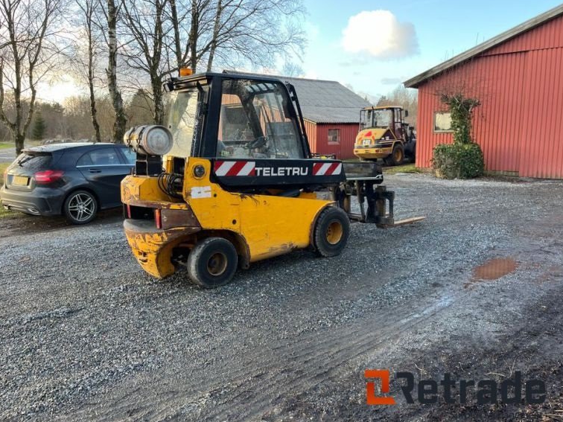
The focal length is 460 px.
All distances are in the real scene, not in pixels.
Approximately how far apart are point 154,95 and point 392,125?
11.0 meters

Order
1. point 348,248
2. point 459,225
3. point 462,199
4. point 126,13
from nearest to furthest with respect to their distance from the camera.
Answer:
point 348,248 → point 459,225 → point 462,199 → point 126,13

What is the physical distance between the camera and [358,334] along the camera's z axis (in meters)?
3.98

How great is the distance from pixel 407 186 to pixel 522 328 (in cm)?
1050

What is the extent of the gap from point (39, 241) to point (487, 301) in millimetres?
6648

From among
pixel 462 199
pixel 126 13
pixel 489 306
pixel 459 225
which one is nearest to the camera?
pixel 489 306

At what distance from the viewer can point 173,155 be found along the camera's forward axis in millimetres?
5378

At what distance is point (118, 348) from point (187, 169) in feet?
6.25

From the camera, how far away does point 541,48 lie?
48.7 feet

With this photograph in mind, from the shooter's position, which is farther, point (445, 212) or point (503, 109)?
point (503, 109)

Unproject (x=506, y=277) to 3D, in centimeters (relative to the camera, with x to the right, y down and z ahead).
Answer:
(269, 80, 544)

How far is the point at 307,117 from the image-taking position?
26808 mm

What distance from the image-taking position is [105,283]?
5340mm

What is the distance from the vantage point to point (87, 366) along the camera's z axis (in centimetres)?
347

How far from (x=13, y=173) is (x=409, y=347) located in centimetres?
842

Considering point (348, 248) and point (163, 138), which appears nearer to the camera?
point (163, 138)

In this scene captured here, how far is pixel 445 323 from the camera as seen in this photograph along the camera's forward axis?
165 inches

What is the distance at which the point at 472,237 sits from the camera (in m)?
7.39

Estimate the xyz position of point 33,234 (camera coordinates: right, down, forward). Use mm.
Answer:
(-4435, 412, 8127)

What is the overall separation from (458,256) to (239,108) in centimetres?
363

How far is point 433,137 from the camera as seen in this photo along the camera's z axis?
18108 millimetres

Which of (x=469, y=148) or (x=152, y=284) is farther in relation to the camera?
(x=469, y=148)

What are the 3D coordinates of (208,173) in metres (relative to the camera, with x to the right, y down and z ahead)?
(-0.79, -0.40, 4.93)
